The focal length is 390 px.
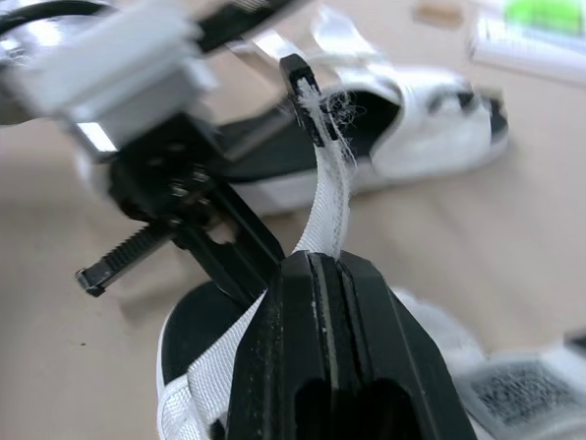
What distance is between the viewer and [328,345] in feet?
0.201

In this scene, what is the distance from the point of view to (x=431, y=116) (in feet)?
0.787

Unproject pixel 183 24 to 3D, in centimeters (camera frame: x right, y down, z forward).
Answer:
(-2.9, -5.2, 10.4)

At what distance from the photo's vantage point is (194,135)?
0.150 meters

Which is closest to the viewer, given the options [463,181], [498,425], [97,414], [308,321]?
[308,321]

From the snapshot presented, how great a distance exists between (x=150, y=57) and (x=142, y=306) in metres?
0.127

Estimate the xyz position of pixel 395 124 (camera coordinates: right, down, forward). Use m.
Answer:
(0.061, -0.057, 0.232)

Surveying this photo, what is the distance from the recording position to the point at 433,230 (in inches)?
10.18

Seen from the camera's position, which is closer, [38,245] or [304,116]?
[304,116]

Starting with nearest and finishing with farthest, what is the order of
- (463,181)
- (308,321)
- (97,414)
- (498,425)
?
(308,321) → (498,425) → (97,414) → (463,181)

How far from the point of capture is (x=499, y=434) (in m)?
0.084

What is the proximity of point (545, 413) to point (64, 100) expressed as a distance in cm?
14.1

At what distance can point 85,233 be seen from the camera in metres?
0.219

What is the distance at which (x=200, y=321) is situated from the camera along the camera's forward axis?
0.163 meters

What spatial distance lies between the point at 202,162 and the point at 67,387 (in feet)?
0.357

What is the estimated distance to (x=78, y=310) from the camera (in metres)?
0.183

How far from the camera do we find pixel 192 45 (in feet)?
0.358

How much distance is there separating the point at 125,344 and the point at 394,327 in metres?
0.150

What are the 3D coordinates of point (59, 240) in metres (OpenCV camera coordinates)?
(-0.130, 0.012, 0.214)

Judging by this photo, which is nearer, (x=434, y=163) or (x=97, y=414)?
(x=97, y=414)

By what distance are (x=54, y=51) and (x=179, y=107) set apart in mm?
34

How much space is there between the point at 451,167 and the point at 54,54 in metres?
0.248
